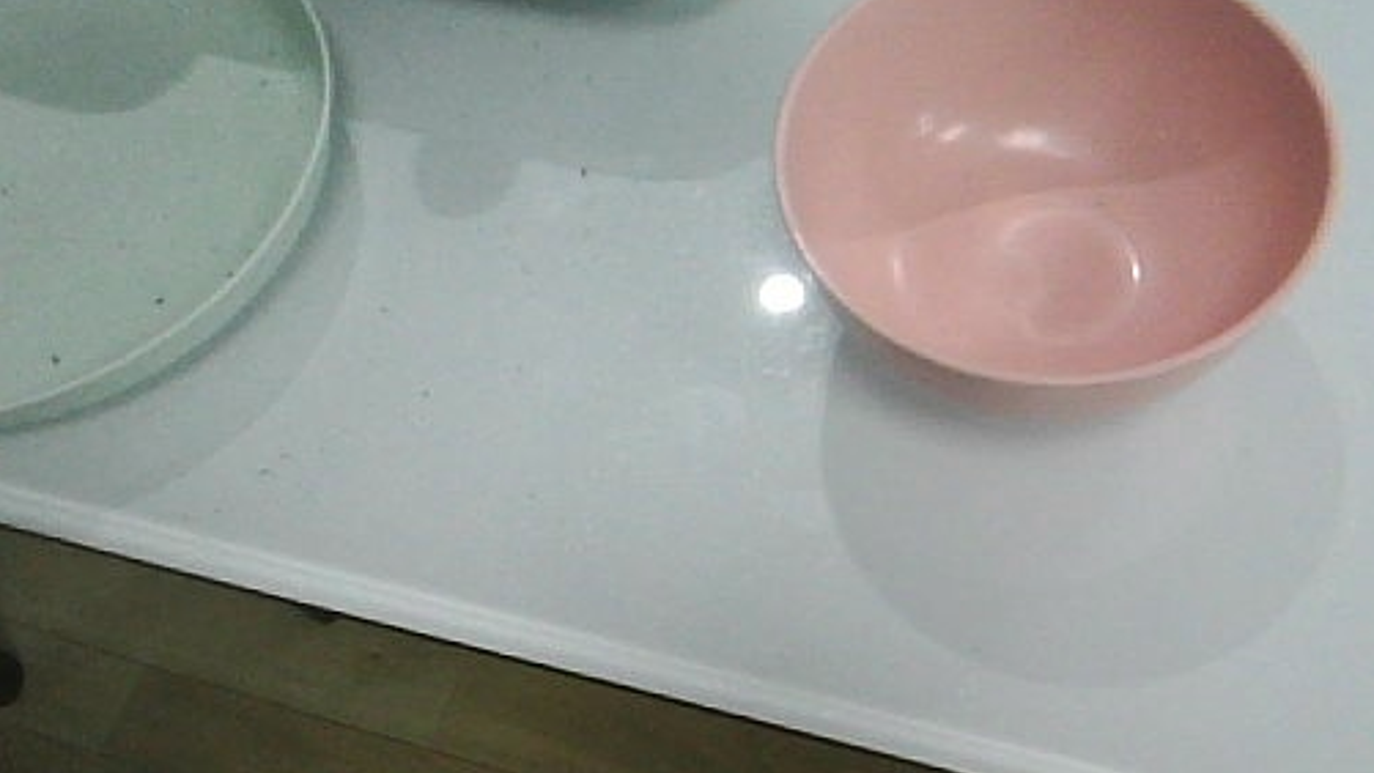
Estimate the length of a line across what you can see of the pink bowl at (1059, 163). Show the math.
Physical size ≈ 13.2 cm
Opposite edges: (777, 163), (1331, 163)
Size in the image = 1331 − 777 = 554 px
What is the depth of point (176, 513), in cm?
35.8
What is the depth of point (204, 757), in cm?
114.2
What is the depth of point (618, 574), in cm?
34.8
